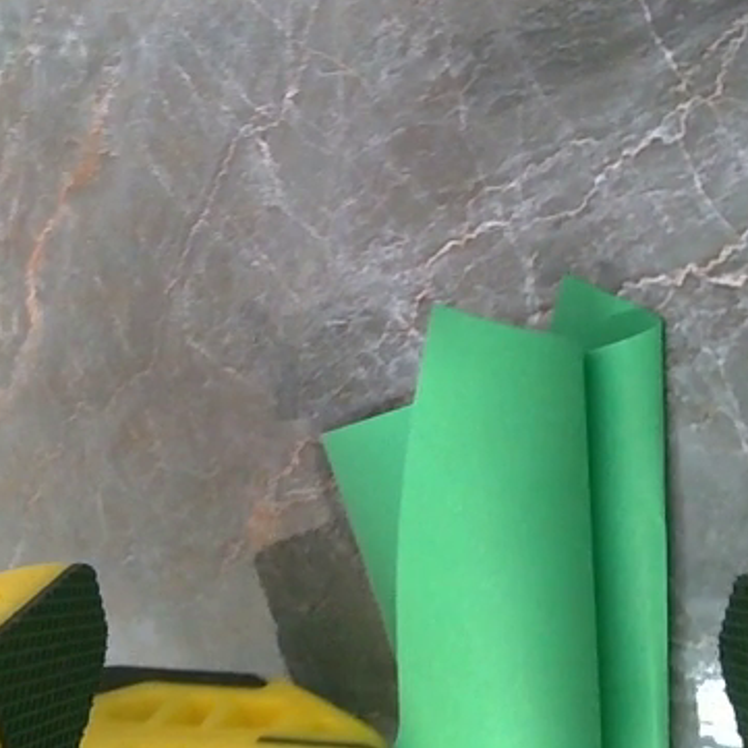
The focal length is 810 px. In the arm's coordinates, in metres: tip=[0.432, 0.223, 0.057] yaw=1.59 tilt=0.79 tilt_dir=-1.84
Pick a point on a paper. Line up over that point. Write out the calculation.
Paper: pixel (539, 554)
Going straight down, the gripper lands at: (521, 535)
Gap right in the picture ≈ 0.002 m
Gap up in the picture ≈ -0.003 m
Picture right, in the arm's axes = (cos(yaw), sin(yaw)) = (cos(1.59), sin(1.59)) = (-0.019, 1.000)
Picture up, in the arm's axes = (-sin(yaw), cos(yaw)) = (-1.000, -0.019)
Move = gap right * picture right + gap up * picture up = 0.002 * (-0.019, 1.000) + (-0.003) * (-1.000, -0.019) = (0.003, 0.002) m
Goal = tip + move = (0.432, 0.223) + (0.003, 0.002) = (0.435, 0.225) m
Length of the move = sqrt(0.003^2 + 0.002^2) = 0.004 m
Lined up before the move (within 0.02 m)? 0.004 < 0.02, so yes
